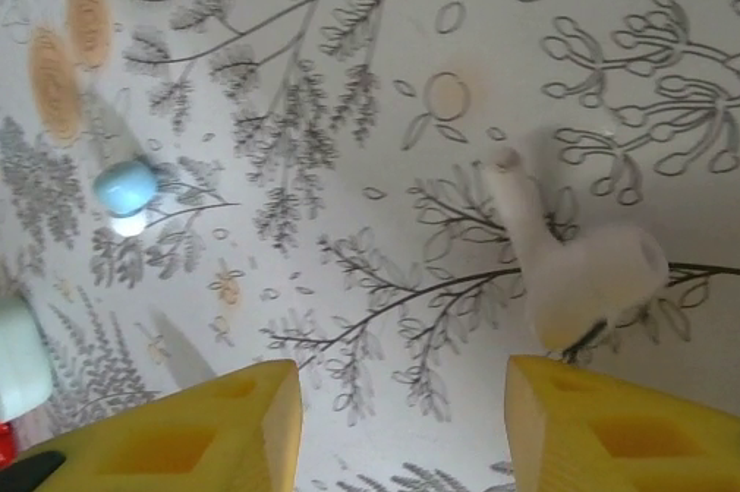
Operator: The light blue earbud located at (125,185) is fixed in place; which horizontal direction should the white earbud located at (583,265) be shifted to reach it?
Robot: left
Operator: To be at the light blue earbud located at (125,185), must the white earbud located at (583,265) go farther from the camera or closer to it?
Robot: farther
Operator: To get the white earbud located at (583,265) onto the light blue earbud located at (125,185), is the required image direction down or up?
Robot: up
